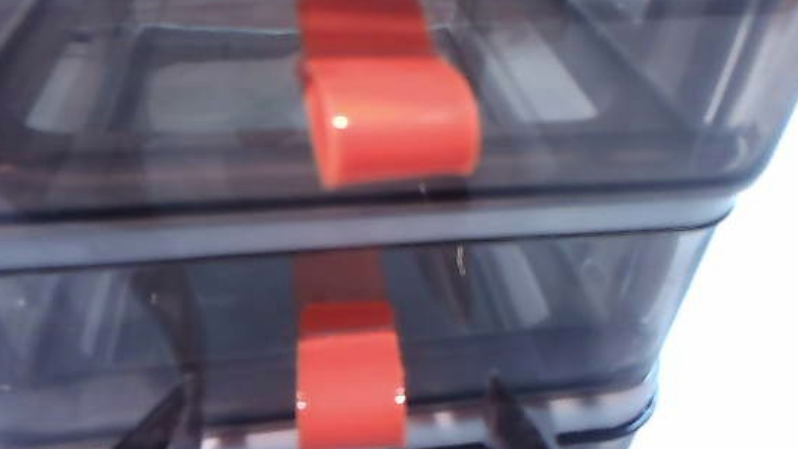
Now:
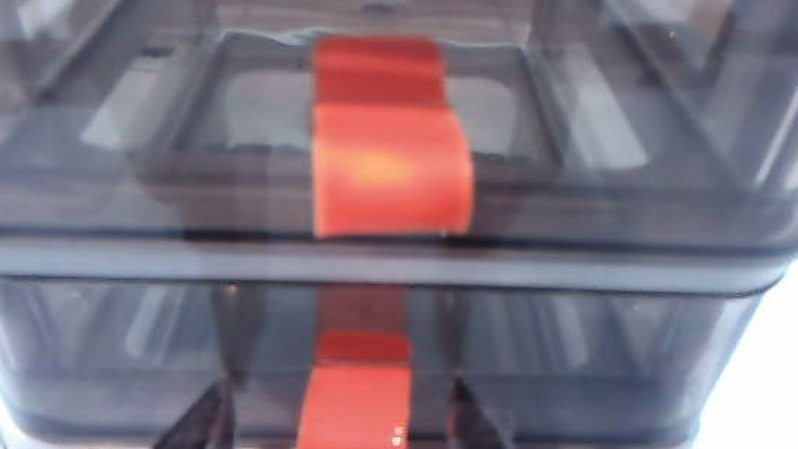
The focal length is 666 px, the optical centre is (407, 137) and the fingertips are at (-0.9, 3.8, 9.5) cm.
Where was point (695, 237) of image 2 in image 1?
[656, 170]
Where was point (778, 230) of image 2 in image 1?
[729, 161]
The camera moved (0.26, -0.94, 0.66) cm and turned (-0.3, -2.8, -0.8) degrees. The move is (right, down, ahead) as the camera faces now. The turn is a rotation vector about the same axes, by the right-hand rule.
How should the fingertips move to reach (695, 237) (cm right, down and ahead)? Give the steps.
In image 1: (656, 170)
Lens distortion: small
With the camera's turn undone = (656, 170) rotated by (0.3, 2.8, 0.8) degrees = (693, 171)
Disparity in y = 171 - 237 = -66 px
Pixels from centre = 171 - 137 = 34 px
Depth = (focal length · move down - pixels from centre · move ahead) / disparity = (666 · (-0.94) - 34 · 0.66) / (-66) = (-626.04 - 22.44) / (-66) = -648.48 / (-66) = 9.8 cm
Right of the camera = (x - centre x) · depth / focal length = (695 - 407) · 9.8 / 666 = 4.2 cm
Down from the camera = (y - centre y) · depth / focal length = (237 - 137) · 9.8 / 666 = 1.5 cm
Offset = (right, down, depth) - fingertips = (4.2, 1.5, 9.8) - (-0.9, 3.8, 9.5) = (5.1, -2.3, 0.3) cm
Between the fingers? no
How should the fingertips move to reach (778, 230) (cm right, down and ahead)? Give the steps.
In image 1: (729, 161)
Lens distortion: small
With the camera's turn undone = (729, 161) rotated by (0.3, 2.8, 0.8) degrees = (770, 163)
Disparity in y = 163 - 230 = -67 px
Pixels from centre = 163 - 137 = 26 px
Depth = (focal length · move down - pixels from centre · move ahead) / disparity = (666 · (-0.94) - 26 · 0.66) / (-67) = (-626.04 - 17.16) / (-67) = -643.2 / (-67) = 9.6 cm
Right of the camera = (x - centre x) · depth / focal length = (778 - 407) · 9.6 / 666 = 5.3 cm
Down from the camera = (y - centre y) · depth / focal length = (230 - 137) · 9.6 / 666 = 1.3 cm
Offset = (right, down, depth) - fingertips = (5.3, 1.3, 9.6) - (-0.9, 3.8, 9.5) = (6.2, -2.5, 0.1) cm
Between the fingers? no
